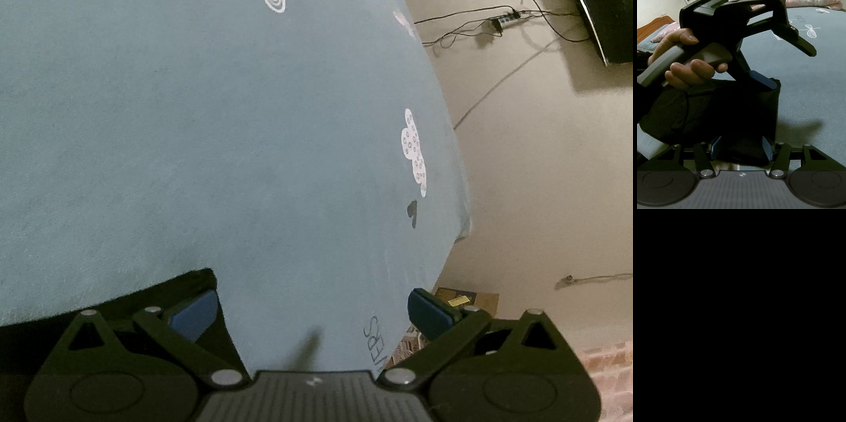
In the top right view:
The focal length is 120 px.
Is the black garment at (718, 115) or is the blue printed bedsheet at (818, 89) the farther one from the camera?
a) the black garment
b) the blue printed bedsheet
a
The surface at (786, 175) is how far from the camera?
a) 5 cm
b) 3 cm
a
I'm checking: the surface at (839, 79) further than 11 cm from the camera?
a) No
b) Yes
b
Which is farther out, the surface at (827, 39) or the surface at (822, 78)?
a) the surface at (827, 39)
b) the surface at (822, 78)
a
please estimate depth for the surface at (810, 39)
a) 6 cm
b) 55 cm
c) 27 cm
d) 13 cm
c
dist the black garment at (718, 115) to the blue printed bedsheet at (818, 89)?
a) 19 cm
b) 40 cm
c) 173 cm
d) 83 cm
a
